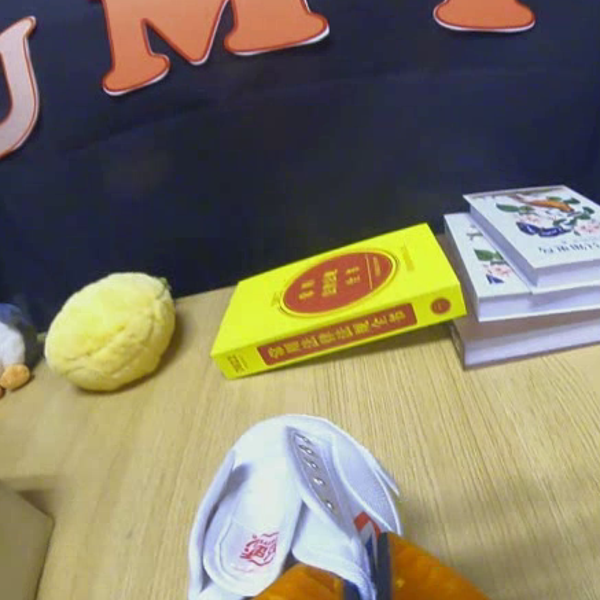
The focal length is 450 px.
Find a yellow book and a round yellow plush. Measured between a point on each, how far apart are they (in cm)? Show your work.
Yellow book: pixel (372, 290), depth ≈ 45.3 cm
Round yellow plush: pixel (110, 331), depth ≈ 43.8 cm
Offset in the image plane ≈ 29.0 cm
Depth offset = 45.3 − 43.8 = 1.5 cm
Straight-line distance = √(offset in the image plane² + depth offset²) = √(29.0² + 1.5²) = 29.0 cm
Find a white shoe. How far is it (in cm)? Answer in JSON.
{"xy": [330, 499], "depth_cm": 15.1}
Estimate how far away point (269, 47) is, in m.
0.480
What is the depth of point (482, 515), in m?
0.290
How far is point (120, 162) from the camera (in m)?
0.583
